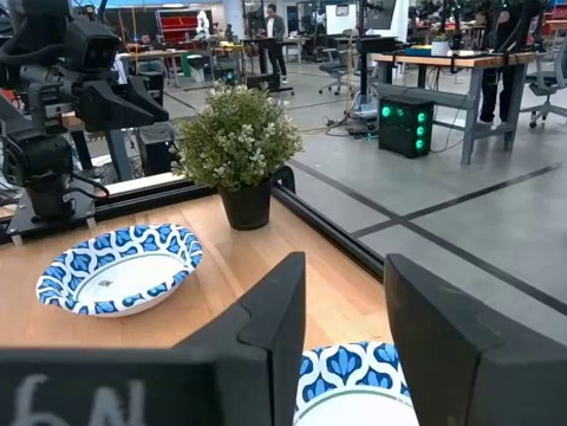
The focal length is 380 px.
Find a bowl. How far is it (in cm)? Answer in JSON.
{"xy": [110, 278], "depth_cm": 50.4}
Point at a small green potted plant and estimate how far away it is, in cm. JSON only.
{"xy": [239, 142], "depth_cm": 51.0}
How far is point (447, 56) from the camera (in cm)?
305.7
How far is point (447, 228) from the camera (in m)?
2.401
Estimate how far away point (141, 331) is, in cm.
40.8
